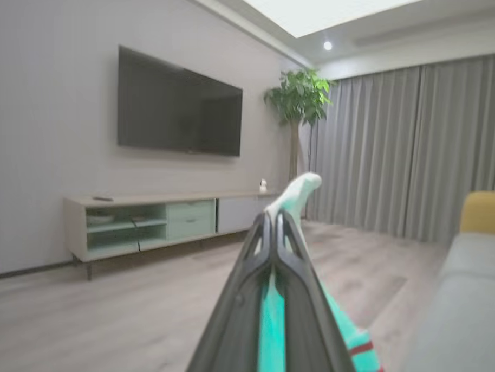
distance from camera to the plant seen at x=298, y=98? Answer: ~3.10 metres
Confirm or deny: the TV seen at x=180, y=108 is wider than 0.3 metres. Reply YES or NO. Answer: YES
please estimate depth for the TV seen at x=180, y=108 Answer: ~2.26 metres
